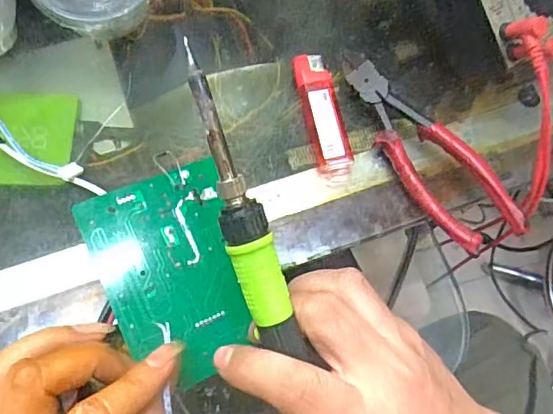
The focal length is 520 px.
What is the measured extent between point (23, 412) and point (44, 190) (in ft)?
0.638

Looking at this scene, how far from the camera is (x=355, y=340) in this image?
0.243 metres

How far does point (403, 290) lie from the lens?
442 mm

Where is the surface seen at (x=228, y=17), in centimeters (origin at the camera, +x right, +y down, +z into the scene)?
(-4.1, -16.0, 43.9)

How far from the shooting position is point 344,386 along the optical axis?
0.231 metres

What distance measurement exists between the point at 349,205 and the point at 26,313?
202 millimetres

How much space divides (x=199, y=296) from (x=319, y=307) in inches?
2.96

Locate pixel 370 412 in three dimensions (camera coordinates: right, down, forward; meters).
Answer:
(0.042, 0.092, 0.232)

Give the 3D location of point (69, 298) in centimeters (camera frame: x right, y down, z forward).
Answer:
(-12.2, 5.4, 30.6)

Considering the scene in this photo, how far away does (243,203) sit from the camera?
232mm

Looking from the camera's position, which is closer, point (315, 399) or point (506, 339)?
point (315, 399)

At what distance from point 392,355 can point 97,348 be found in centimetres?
13.8

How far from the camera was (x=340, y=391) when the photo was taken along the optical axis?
0.752ft

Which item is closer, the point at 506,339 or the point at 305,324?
the point at 305,324

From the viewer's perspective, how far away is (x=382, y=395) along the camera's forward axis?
0.237m

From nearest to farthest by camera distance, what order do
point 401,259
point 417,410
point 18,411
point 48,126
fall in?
point 18,411 < point 417,410 < point 48,126 < point 401,259

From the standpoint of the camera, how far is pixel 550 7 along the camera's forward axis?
0.327m

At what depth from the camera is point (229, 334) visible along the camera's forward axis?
0.928 feet

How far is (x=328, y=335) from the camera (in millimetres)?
240

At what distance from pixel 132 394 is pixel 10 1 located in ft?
0.855

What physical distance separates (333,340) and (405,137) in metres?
0.162

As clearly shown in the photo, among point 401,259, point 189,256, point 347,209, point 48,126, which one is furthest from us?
point 401,259

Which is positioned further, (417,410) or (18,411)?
(417,410)
